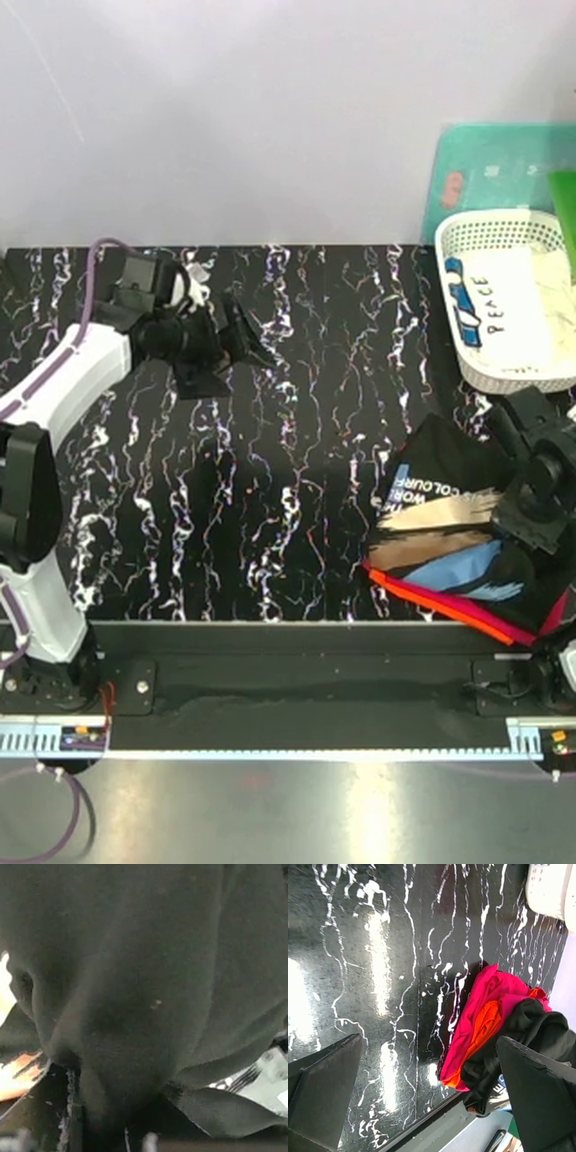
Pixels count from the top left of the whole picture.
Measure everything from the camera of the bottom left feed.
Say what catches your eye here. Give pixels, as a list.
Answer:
- black t-shirt (76,870)

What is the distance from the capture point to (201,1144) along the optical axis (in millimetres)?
38

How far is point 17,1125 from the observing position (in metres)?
0.082

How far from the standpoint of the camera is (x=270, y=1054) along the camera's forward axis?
31.3 cm

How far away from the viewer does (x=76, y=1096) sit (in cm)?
9.8

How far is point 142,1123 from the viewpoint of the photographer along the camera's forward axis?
8.5 centimetres

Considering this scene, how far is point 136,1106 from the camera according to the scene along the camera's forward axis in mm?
92

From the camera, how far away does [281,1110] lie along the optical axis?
346mm
